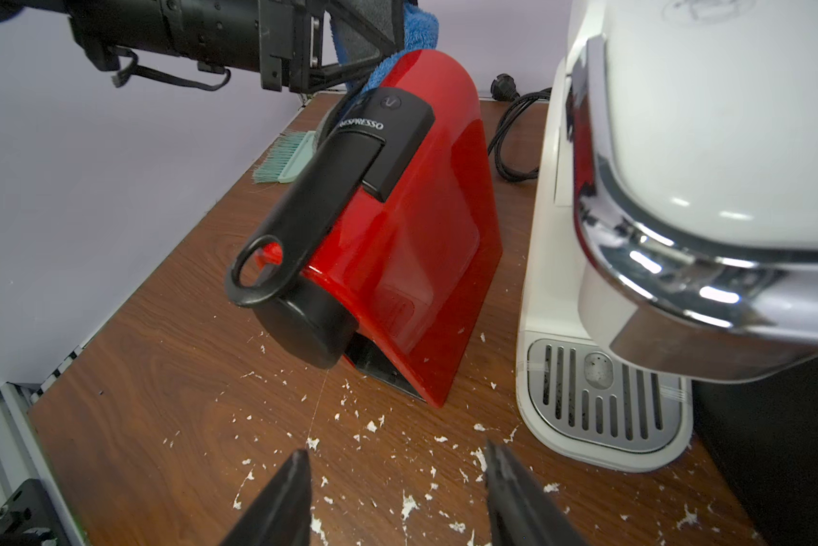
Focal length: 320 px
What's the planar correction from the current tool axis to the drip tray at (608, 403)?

Right by 6.4 inches and down by 3.6 inches.

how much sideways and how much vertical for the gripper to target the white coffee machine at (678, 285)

Right by 2.9 inches and up by 2.0 inches.

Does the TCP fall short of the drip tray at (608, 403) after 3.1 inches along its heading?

Yes.

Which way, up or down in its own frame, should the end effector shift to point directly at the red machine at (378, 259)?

Up.

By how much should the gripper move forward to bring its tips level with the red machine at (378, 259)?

Approx. 3.8 inches.

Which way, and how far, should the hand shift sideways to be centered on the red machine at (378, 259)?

Left by 0.2 inches.

